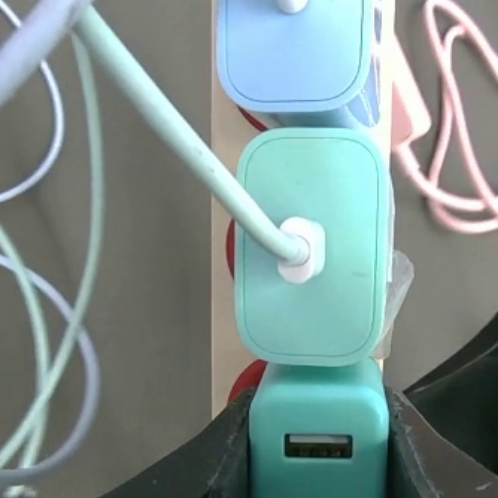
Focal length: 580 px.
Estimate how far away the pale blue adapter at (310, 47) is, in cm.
10.0
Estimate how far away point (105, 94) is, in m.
0.276
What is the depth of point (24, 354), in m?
0.235
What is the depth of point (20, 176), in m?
0.246
